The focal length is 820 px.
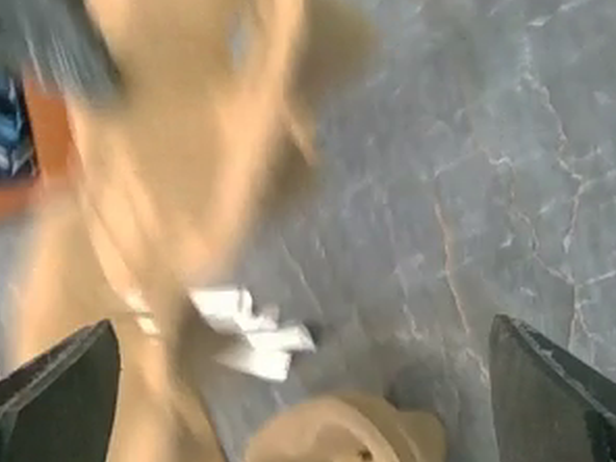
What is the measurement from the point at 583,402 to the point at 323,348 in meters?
0.316

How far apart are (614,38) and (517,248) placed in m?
0.088

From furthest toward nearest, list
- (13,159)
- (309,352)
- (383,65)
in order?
(13,159)
(309,352)
(383,65)

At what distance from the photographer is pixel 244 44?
0.655 ft

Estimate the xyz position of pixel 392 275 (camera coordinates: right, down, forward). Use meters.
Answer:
(0.039, 0.021, 0.375)

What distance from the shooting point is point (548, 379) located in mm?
112

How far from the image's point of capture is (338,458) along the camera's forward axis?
1.206ft

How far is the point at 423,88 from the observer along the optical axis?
347 mm

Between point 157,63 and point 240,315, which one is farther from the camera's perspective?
point 240,315

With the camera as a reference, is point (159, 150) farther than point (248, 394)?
No

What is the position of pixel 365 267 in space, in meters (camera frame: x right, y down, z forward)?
(0.027, 0.017, 0.386)

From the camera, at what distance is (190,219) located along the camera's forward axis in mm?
214

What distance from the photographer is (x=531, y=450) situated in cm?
12.1

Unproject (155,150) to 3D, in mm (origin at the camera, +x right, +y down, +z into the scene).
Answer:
(-44, -23, 234)

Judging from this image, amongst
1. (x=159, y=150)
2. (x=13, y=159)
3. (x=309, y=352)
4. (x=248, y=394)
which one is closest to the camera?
(x=159, y=150)

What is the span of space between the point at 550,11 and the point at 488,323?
0.127 metres

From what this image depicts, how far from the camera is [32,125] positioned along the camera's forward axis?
508mm

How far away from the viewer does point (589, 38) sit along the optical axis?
29.1cm

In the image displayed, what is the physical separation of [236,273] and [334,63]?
267mm

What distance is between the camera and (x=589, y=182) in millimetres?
299

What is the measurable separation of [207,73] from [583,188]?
151mm

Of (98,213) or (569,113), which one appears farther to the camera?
(569,113)

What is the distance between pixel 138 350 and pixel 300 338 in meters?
0.180
